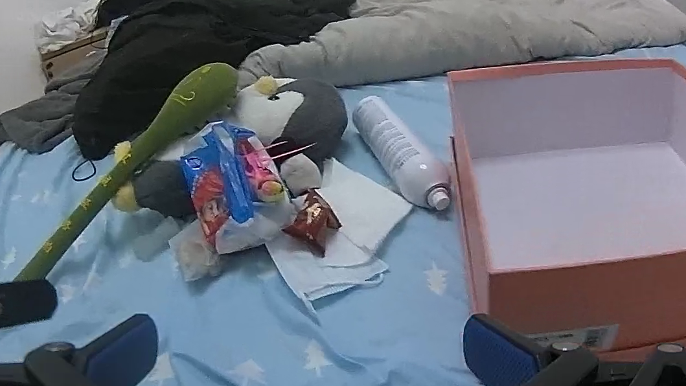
Sweeping sideways from the photo's centre, which direction gets you to the edge without ever passing the long green plush, right or left? -> right
An arm moving in from the image's right side grabs the first object it reaches horizontally. Which is it, the face mask or the long green plush? -> the face mask
Which way should the empty pink box seen at column 626, row 192 slide to get farther from the centre of the photo, left or right? -> right
